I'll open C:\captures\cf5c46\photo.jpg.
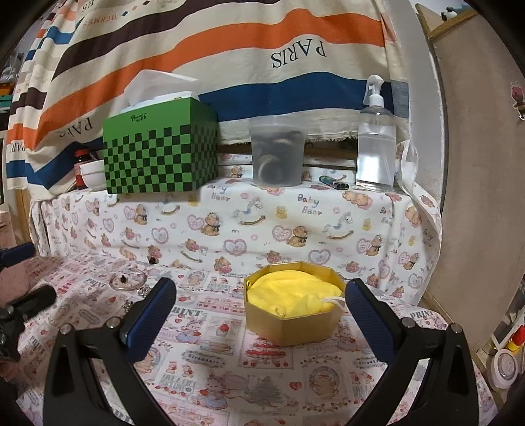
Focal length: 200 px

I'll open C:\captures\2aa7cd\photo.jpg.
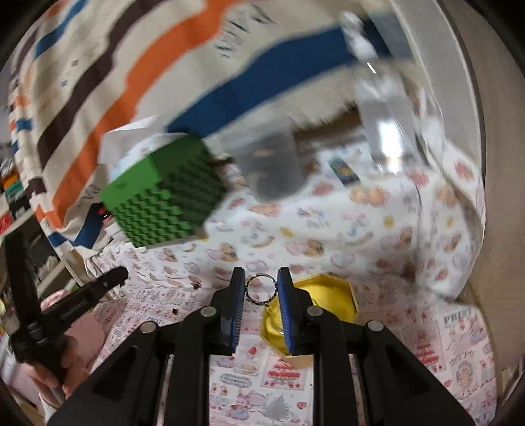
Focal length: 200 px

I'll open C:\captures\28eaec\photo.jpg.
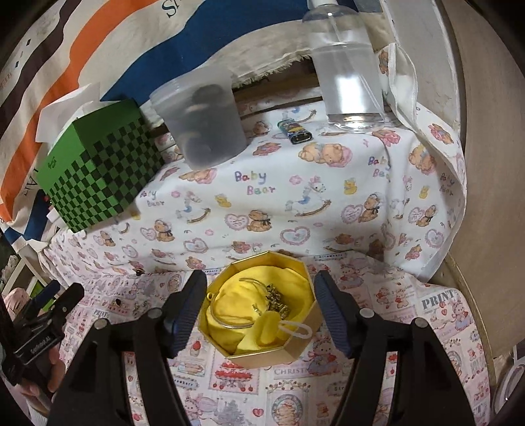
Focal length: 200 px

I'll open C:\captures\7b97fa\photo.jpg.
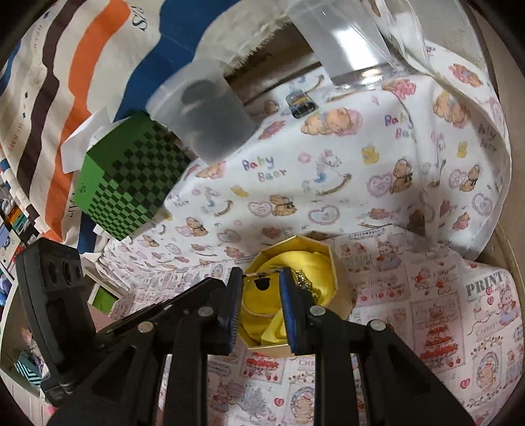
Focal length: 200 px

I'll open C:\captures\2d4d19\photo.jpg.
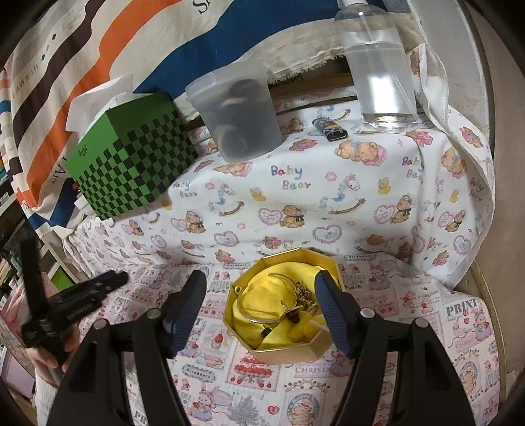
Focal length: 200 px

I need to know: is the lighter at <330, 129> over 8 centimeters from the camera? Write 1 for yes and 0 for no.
1
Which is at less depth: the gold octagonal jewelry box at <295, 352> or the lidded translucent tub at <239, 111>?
the gold octagonal jewelry box
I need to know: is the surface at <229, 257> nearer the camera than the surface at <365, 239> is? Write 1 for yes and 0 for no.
0
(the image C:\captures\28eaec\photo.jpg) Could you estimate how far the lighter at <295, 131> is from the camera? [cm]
18.8 centimeters
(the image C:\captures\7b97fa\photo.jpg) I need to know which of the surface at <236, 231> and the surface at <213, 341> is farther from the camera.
the surface at <236, 231>
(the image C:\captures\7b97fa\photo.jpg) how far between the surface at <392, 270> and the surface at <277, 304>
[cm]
12.4 centimeters
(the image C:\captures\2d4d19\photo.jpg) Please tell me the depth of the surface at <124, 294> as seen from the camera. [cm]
31.1 centimeters
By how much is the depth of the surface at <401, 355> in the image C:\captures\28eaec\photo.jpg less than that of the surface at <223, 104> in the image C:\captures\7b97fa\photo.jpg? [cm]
12.0 centimeters
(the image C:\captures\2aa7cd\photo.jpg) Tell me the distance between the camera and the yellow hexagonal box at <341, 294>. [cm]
22.8 centimeters
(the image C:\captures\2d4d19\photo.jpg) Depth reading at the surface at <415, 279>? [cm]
17.8 centimeters
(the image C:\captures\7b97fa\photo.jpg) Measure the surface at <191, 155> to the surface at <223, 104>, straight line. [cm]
16.1 centimeters
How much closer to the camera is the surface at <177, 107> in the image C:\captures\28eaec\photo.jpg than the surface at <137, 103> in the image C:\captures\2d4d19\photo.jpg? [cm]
2.7 centimeters
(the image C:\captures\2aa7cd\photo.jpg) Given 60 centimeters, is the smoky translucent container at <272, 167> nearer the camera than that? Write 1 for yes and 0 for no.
1
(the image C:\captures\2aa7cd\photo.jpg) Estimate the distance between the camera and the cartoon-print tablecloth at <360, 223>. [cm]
21.7 centimeters
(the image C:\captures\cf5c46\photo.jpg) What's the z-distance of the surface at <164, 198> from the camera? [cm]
28.9 centimeters
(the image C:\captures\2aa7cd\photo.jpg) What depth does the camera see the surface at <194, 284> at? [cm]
39.0 centimeters
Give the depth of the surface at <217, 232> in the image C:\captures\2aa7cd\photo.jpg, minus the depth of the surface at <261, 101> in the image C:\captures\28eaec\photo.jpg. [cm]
4.7 centimeters
